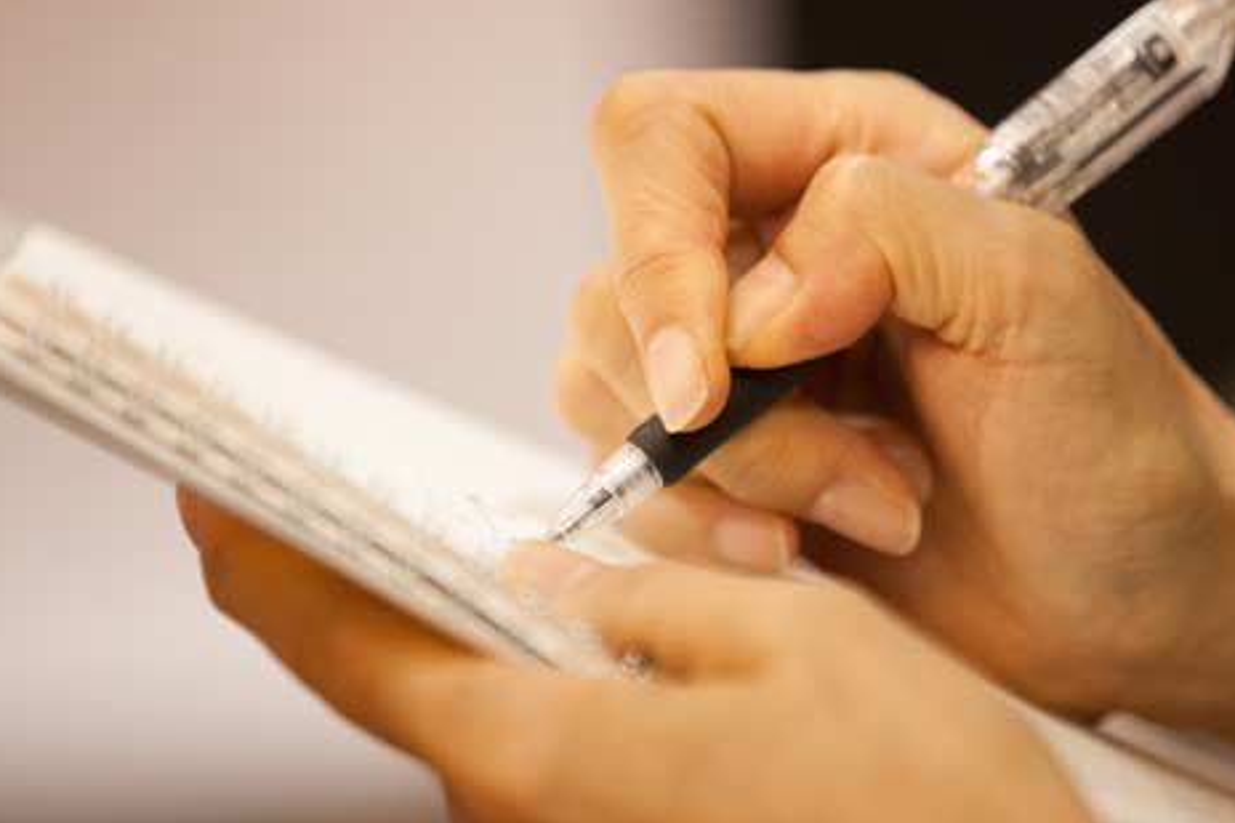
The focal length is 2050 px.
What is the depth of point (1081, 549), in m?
0.32
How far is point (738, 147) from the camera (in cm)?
33.3
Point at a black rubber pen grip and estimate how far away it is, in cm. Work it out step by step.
Position in the image: (725, 424)
Endpoints: (650, 459), (821, 360)
Apparent size = √((821 - 650)² + (459 - 360)²) = 198 px
Physical size ≈ 2.8 cm
Depth = focal length · physical size / apparent size = 2050 · 2.8 / 198 = 29.0 cm
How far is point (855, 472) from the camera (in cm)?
32.1
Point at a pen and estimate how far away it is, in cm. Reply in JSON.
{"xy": [1007, 169], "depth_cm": 32.1}
